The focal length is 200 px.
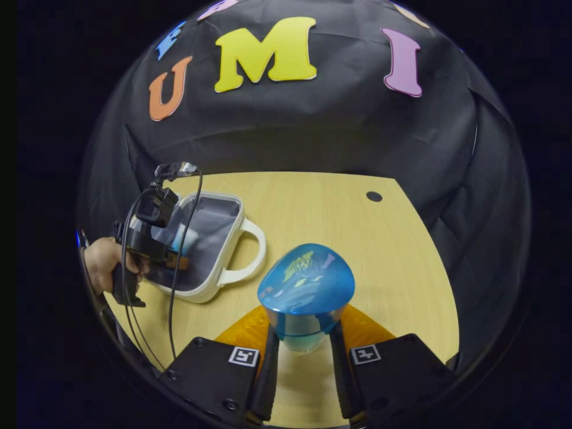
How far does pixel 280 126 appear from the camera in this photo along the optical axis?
610 millimetres

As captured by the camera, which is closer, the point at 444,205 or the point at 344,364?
the point at 344,364

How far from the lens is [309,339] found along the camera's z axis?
89mm

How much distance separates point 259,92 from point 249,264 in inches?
23.59

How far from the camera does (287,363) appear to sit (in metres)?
0.228

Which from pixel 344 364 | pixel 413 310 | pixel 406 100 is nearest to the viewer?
pixel 344 364

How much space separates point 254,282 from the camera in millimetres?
369

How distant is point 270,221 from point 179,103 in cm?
61.4

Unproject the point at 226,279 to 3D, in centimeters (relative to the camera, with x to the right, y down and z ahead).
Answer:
(-11.6, 13.7, 34.3)

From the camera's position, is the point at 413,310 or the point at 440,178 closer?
the point at 413,310

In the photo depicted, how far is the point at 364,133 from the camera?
0.589 m

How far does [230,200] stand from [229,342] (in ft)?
1.410

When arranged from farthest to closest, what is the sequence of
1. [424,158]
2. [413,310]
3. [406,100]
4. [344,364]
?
[424,158]
[406,100]
[413,310]
[344,364]

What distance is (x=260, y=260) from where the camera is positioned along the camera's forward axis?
0.379 m

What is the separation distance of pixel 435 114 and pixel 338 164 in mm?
468

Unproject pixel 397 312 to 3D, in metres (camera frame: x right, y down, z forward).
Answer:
(0.215, 0.211, 0.290)

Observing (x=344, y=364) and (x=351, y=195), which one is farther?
(x=351, y=195)

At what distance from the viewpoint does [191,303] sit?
0.332m

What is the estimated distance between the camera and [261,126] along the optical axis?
24.27 inches

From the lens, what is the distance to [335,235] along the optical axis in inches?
18.31

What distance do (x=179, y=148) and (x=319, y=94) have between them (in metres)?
0.564

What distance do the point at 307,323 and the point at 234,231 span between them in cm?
35.2

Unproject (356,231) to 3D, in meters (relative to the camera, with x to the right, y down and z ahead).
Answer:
(0.177, 0.046, 0.472)
